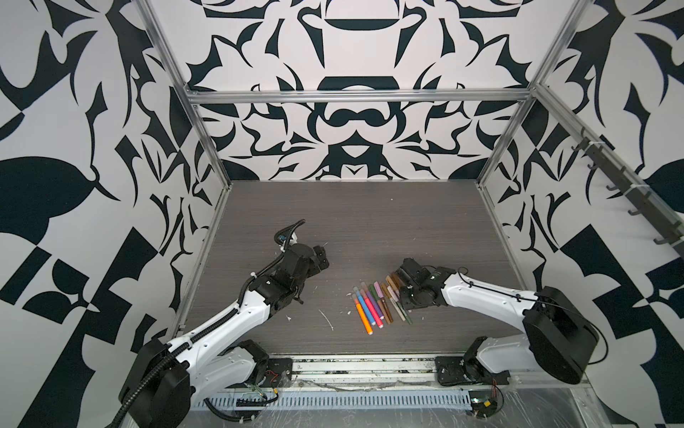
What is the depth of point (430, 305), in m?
0.78
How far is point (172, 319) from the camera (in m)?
0.90
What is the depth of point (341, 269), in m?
0.97
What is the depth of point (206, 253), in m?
1.04
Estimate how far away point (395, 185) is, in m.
1.27
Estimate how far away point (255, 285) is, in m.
0.58
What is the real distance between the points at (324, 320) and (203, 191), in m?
0.70
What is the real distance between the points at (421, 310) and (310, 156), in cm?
74.6
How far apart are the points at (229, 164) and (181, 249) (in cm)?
42.3
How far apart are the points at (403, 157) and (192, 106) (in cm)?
84.1
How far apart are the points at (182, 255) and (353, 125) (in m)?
0.79
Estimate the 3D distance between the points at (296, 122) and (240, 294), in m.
0.72
